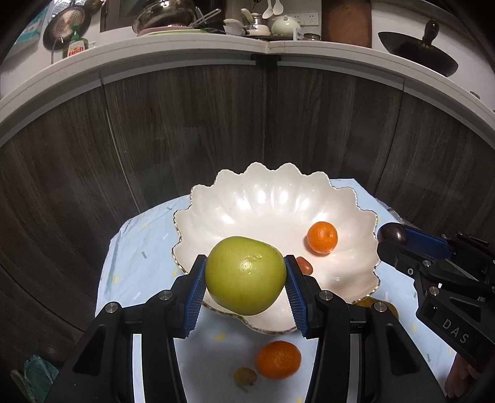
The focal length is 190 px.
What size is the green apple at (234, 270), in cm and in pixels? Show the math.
Physical size ~ 4.3 cm
Opposite edges: (207, 258), (280, 291)
Size in pixels = sqrt((280 - 207)**2 + (291 - 258)**2) = 80 px
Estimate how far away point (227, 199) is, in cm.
31.1
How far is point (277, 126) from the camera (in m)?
0.535
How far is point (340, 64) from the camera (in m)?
0.303
